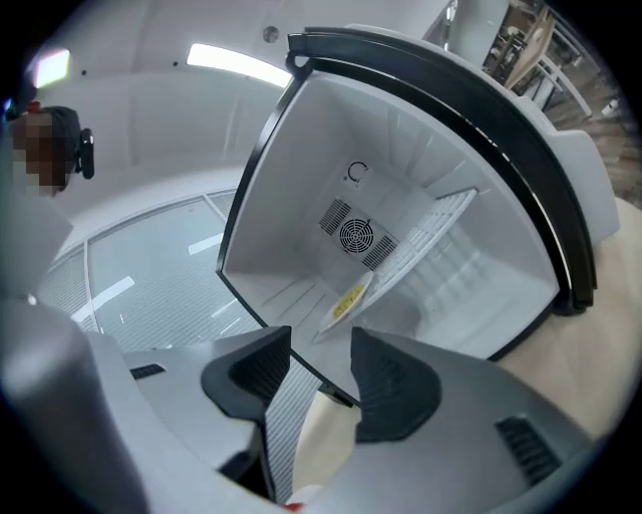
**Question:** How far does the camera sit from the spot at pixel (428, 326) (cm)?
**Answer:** 26.8

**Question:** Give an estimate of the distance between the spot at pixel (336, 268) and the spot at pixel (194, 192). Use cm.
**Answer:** 154.7

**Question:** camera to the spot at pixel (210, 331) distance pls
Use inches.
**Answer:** 24.5

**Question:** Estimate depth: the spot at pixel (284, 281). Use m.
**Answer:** 0.364

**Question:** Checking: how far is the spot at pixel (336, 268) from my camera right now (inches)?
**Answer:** 16.1

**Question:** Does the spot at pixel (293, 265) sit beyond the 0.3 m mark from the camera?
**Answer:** yes

